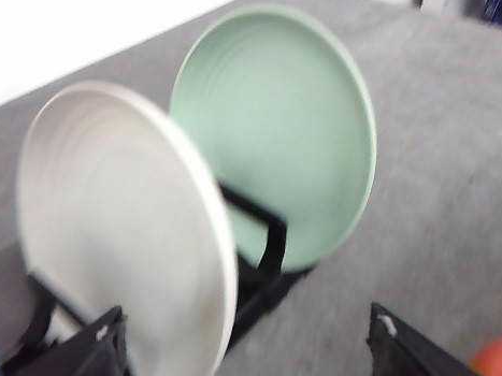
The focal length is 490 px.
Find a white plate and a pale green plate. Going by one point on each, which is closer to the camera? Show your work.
White plate: pixel (125, 222), depth ≈ 33.2 cm
Pale green plate: pixel (271, 101), depth ≈ 39.7 cm
Compare the depths: 33.2 < 39.7
Closer: white plate
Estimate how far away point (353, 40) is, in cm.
77.5
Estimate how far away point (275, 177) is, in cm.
40.6
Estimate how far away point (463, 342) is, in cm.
37.0
